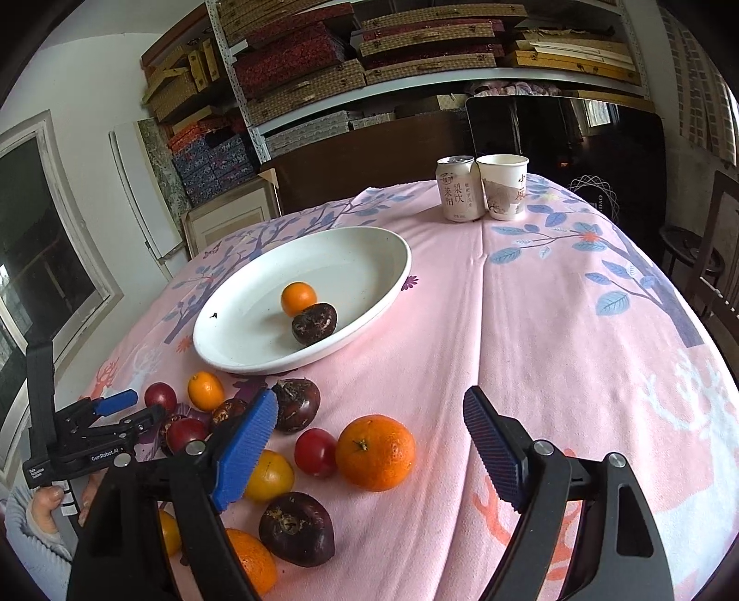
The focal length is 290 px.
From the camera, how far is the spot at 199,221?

Approx. 49.8 inches

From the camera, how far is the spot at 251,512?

Approx. 5.7 inches

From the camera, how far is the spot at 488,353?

Approx. 7.8 inches

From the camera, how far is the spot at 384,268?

Approx. 12.3 inches

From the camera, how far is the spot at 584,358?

Approx. 6.2 inches

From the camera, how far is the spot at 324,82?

Approx. 33.6 inches

